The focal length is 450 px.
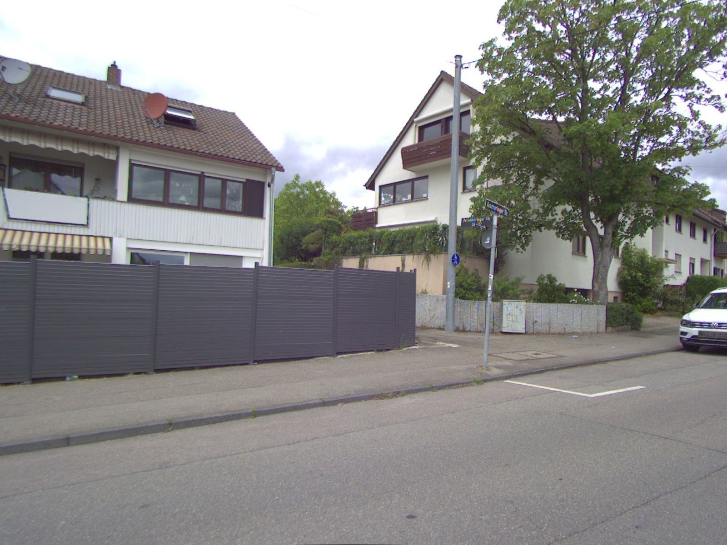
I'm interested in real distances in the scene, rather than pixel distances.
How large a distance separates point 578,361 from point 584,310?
6012 mm

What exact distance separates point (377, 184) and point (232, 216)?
13.2 metres

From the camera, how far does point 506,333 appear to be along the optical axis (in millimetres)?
14064

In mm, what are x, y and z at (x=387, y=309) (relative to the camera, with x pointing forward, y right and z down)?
(10719, 570, 852)

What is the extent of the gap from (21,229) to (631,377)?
15.3 metres

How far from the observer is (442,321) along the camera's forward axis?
16510 mm

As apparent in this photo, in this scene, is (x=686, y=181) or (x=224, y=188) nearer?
(x=686, y=181)

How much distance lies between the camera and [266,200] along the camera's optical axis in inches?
640

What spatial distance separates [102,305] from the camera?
736cm

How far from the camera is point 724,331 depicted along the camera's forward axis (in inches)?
440

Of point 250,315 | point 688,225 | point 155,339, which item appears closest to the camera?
point 155,339

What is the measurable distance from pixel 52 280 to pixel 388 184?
22361 mm

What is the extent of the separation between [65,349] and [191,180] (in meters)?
12.9

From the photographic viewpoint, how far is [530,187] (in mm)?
17575

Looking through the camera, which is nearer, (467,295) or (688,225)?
(467,295)

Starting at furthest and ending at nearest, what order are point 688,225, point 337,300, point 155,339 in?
point 688,225, point 337,300, point 155,339

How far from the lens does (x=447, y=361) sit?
29.4 feet

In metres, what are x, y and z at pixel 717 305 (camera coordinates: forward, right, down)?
(11.94, 9.27, 0.84)

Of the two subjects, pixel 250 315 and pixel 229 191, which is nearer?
pixel 250 315

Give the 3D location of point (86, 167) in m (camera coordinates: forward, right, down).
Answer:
(14.67, -9.22, -3.35)

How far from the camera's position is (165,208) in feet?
47.4

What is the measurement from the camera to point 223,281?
847cm

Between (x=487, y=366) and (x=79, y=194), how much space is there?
40.5 feet
